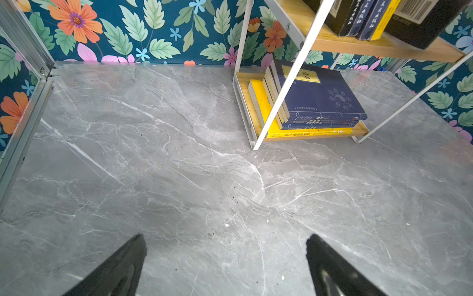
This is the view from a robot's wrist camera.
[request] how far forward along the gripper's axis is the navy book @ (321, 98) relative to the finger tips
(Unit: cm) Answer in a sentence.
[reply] To be level with the navy book @ (321, 98), the gripper must still advance 28.3 centimetres.
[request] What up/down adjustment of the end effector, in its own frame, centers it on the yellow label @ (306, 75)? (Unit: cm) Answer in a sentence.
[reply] The up/down move of the end effector in its own frame that lines it up with the yellow label @ (306, 75) is 5.9 centimetres up.
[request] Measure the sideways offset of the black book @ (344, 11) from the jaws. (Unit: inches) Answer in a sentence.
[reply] Seen from the wrist camera, the black book @ (344, 11) is offset from the fingertips by 5.1 inches to the right.
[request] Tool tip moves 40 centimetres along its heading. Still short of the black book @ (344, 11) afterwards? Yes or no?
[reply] No
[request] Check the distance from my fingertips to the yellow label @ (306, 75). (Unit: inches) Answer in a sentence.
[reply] The gap from the gripper tips to the yellow label @ (306, 75) is around 14.6 inches.
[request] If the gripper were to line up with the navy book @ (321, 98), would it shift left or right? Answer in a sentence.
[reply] To bring the tool in line with the navy book @ (321, 98), nudge it right.
